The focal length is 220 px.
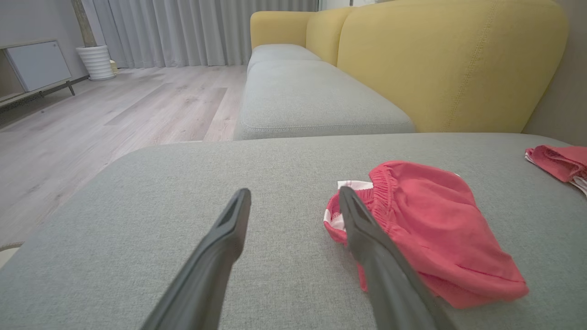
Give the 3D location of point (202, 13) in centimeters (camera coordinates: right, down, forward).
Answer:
(-126.4, -224.3, 305.1)

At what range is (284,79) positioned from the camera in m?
0.97

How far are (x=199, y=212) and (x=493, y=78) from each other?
761 millimetres

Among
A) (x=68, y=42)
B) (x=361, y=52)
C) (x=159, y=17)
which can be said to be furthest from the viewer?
(x=159, y=17)

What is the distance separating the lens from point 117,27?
300.1 cm

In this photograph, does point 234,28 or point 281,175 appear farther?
point 234,28

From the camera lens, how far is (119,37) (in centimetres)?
307.5

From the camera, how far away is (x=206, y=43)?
3257mm

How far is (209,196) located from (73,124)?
1.88 metres

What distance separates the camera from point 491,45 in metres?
0.53

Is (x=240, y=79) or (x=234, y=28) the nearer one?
(x=240, y=79)

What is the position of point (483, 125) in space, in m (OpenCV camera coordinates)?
(0.556, -0.142, 0.638)

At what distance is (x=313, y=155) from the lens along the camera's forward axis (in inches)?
15.97

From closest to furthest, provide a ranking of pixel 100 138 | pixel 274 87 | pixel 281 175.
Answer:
pixel 281 175
pixel 274 87
pixel 100 138

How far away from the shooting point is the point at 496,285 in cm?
17.8

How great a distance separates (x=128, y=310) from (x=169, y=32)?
13.087ft

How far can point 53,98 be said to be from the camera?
2001 mm

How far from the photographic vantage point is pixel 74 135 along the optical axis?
53.28 inches

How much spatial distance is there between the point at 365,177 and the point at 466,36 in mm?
534

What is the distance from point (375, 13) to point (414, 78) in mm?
517

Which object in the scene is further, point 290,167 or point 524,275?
point 290,167

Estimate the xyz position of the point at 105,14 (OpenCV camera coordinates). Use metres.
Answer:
(-2.565, -2.184, 2.905)

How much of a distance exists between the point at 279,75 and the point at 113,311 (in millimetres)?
1037
